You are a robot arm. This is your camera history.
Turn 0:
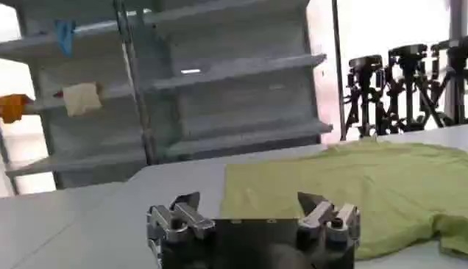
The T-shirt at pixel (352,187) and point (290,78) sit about 4.0 feet from each other.
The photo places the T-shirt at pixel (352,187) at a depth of 1.5 feet.
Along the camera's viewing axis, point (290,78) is 5.1 feet out.
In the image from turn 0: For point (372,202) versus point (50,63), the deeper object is point (50,63).
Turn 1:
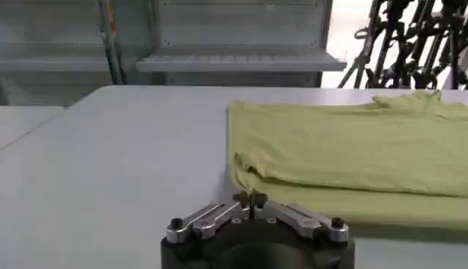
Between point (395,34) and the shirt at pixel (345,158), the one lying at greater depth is point (395,34).
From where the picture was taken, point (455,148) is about 1.1 feet away.
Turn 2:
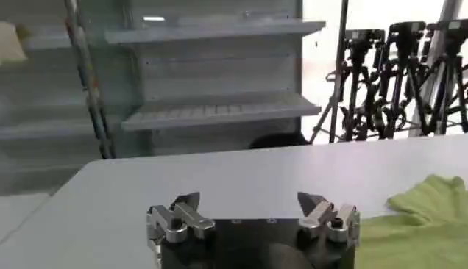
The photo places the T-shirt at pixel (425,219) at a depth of 1.1 feet.
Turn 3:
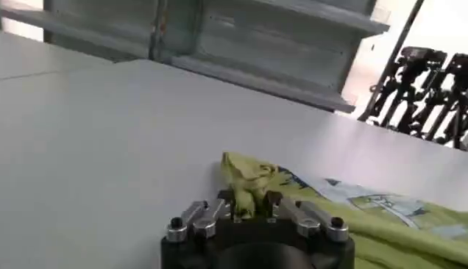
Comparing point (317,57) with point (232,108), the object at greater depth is point (317,57).
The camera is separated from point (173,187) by 0.7 feet.
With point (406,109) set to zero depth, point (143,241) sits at -3.2 feet.
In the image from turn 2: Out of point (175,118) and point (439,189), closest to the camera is point (439,189).
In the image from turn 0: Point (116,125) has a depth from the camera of 5.5 feet.
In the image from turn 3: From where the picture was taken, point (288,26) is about 4.5 feet away.
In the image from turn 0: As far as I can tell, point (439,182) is 1.4 feet from the camera.
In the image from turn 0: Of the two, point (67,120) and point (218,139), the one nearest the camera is point (218,139).
